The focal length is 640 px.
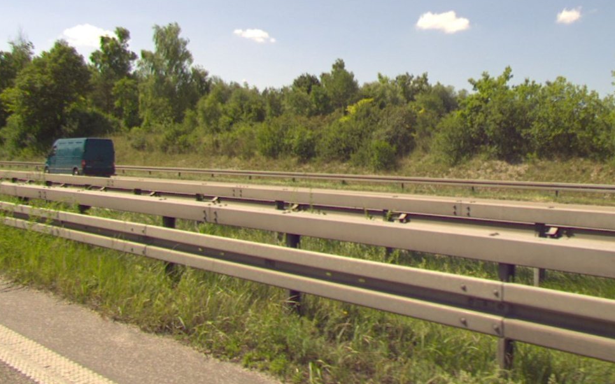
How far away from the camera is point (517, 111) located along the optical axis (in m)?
37.4

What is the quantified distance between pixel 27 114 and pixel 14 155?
17.2 feet

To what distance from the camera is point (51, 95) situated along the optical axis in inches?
2820

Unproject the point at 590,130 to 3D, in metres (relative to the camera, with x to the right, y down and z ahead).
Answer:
(15.41, -3.22, 33.00)

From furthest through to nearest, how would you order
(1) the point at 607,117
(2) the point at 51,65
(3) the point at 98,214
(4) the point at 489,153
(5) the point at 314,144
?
(2) the point at 51,65, (5) the point at 314,144, (4) the point at 489,153, (1) the point at 607,117, (3) the point at 98,214

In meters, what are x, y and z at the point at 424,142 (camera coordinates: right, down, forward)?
(7.51, -3.01, 39.75)

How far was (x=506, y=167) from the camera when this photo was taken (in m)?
34.0

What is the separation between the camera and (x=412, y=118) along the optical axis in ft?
139

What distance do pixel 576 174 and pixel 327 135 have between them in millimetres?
18372

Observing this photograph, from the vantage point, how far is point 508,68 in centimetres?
3725

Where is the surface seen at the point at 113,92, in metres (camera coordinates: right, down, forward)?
(-23.48, -11.92, 80.02)

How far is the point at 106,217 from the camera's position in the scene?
11.9 metres

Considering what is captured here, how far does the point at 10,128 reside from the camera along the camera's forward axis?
252 feet

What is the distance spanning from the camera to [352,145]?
43.3 meters

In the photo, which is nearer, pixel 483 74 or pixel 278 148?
pixel 483 74

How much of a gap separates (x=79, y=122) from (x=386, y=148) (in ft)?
142

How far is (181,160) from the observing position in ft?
191

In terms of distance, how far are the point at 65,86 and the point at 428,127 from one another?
50125 mm

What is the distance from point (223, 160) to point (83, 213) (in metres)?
41.4

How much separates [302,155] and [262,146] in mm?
4460

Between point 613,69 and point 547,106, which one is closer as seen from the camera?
point 613,69

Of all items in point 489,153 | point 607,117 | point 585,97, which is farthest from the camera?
point 489,153

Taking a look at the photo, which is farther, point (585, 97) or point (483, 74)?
point (483, 74)
